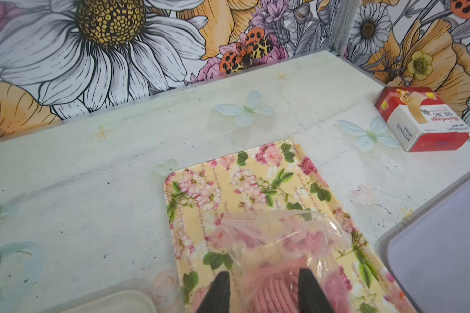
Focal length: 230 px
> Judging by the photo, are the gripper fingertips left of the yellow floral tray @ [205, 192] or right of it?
right
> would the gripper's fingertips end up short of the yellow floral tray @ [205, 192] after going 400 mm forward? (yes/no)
no
